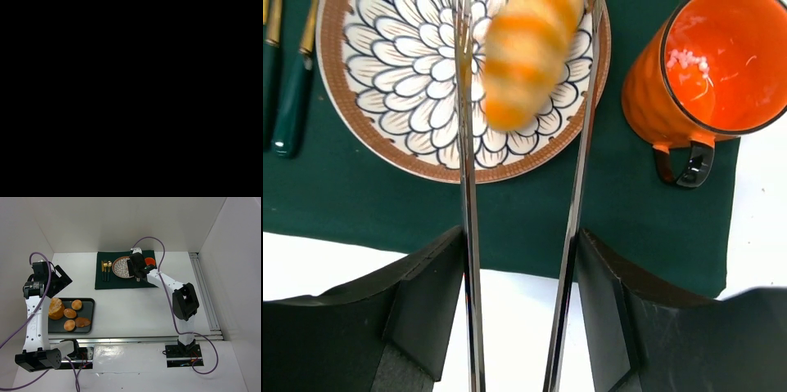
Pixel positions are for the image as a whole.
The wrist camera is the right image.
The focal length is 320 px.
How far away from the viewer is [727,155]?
0.27 meters

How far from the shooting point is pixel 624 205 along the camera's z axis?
10.35 inches

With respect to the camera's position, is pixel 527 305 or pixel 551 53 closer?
pixel 551 53

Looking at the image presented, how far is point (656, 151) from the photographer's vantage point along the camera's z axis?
0.26 m

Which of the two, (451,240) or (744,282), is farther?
(744,282)

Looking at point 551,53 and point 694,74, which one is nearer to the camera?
point 551,53

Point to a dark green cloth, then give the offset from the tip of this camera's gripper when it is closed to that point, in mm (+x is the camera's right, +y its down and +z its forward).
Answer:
(509,221), offset (-12, 3, 109)

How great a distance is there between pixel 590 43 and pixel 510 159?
10.6 centimetres

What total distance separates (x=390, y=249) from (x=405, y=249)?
1.2 centimetres

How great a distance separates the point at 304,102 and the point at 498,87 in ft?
0.52

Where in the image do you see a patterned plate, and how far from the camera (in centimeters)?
(386, 91), 24.6 centimeters

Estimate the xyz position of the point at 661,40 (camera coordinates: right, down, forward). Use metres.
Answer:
(0.075, -0.089, 0.186)

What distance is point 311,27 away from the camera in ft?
0.82

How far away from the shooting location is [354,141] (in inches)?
10.00

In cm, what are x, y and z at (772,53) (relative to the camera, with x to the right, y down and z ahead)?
(15.0, -8.8, 19.8)

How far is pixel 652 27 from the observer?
0.885 feet

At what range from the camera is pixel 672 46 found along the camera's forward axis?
9.49 inches

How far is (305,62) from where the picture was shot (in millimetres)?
249

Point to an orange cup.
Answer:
(697, 82)

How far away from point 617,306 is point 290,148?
0.28 meters

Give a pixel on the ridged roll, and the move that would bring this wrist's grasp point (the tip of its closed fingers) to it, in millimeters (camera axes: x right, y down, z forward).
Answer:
(525, 66), offset (1, -104, 65)
